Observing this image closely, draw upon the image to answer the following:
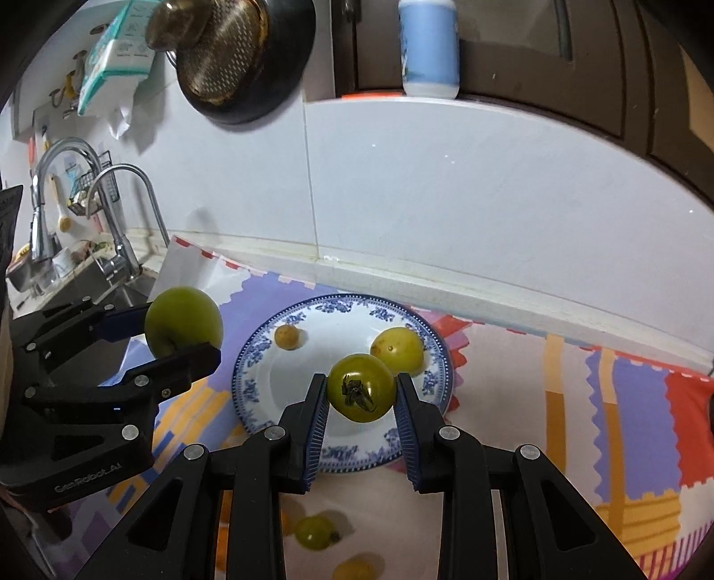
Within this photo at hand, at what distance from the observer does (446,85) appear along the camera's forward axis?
190 mm

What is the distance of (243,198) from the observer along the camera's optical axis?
1.150 ft

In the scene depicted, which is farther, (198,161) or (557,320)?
(198,161)

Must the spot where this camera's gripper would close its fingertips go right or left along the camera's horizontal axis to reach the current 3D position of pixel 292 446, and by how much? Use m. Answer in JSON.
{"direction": "left", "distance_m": 0.021}

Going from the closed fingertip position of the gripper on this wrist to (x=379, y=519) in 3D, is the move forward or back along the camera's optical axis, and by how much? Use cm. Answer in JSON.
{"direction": "forward", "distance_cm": 3.0}

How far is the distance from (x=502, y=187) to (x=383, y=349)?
0.631ft

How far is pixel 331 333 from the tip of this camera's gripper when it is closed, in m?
0.186

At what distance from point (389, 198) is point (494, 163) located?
0.117 m

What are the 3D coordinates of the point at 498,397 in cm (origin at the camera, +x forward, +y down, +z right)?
(23.7, 8.9, 13.5)

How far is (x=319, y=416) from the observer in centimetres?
8.8

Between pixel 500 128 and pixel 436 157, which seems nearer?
pixel 500 128

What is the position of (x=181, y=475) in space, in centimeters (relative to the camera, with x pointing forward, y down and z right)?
(4.8, 4.3, -4.5)

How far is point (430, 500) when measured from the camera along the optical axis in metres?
0.169

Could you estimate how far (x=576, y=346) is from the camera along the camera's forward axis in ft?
0.846

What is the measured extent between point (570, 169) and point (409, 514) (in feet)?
1.071

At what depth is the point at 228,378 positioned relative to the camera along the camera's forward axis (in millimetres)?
265

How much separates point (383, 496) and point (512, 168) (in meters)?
0.304

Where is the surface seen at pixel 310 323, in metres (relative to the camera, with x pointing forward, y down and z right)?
(0.319, 0.020, -0.059)

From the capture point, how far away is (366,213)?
30.0cm

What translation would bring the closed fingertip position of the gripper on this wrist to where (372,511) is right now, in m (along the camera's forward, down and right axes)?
(0.036, 0.118, 0.008)

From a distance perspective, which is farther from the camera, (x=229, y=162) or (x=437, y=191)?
(x=229, y=162)

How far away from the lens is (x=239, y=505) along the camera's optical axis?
0.144ft

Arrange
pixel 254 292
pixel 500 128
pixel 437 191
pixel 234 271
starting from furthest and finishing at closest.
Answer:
pixel 234 271
pixel 254 292
pixel 437 191
pixel 500 128

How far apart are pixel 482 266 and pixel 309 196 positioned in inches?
8.61

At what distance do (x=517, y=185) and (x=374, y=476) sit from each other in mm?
287

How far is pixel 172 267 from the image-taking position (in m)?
0.345

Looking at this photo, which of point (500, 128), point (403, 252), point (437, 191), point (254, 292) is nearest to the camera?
point (500, 128)
